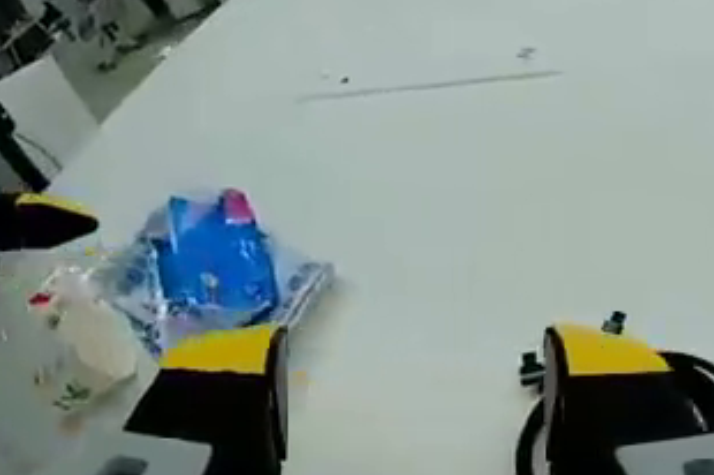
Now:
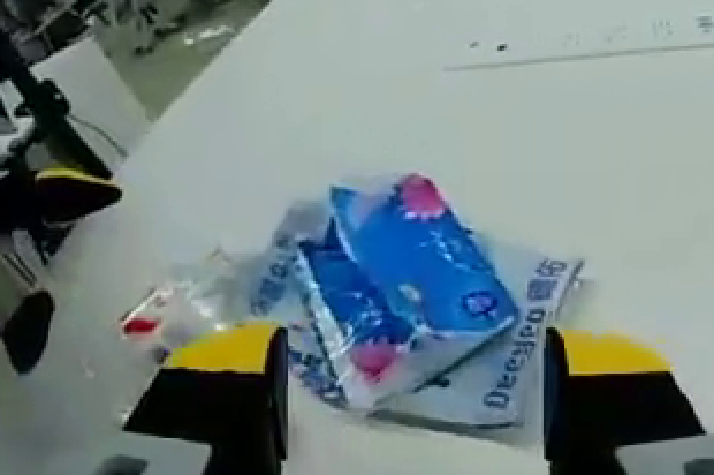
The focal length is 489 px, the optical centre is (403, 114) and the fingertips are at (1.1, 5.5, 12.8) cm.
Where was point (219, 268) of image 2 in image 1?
[100, 259]
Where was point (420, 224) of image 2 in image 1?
[234, 229]
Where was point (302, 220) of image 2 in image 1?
[158, 222]
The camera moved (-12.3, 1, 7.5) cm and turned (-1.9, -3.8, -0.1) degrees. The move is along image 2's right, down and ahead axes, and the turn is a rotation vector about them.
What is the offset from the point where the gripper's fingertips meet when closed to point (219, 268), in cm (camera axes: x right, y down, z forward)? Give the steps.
Same point in image 1: (100, 259)
Lens distortion: too large to triangulate
Depth: about 31.7 cm
Right of the camera: about -13.1 cm
Down from the camera: about 11.0 cm
From the fingertips = (right, down, depth) - fingertips = (-13.1, 11.0, 31.7) - (1.1, 5.5, 12.8) = (-14.2, 5.5, 18.9) cm
Would closing now pinch that exact spot? no
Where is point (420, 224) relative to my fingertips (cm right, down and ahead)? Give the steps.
Same point in image 1: (234, 229)
Lens distortion: too large to triangulate
Depth: about 29.8 cm
Right of the camera: about 1.0 cm
Down from the camera: about 6.9 cm
From the fingertips = (right, down, depth) - fingertips = (1.0, 6.9, 29.8) - (1.1, 5.5, 12.8) = (-0.1, 1.4, 17.0) cm
Would closing now pinch that exact spot? no
